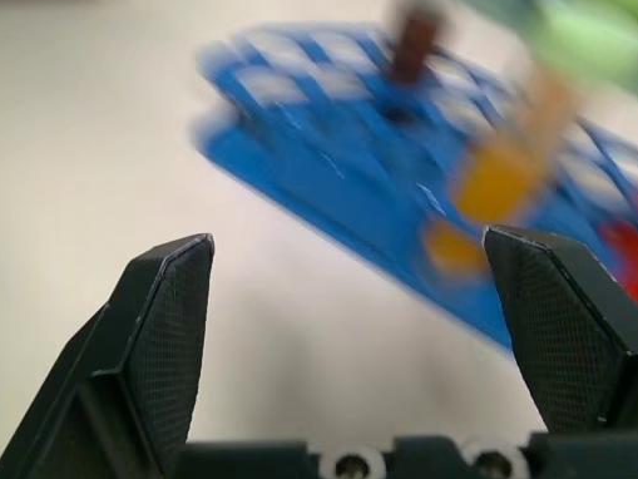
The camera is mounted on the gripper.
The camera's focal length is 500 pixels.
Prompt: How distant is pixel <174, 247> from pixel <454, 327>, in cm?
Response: 14.6 centimetres.

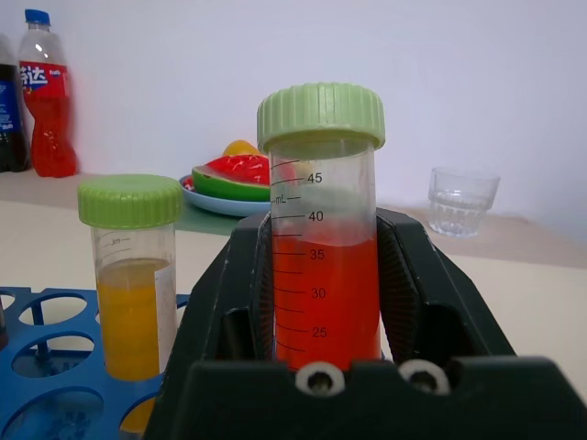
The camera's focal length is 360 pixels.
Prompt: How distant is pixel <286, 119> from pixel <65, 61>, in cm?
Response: 67.9 centimetres.

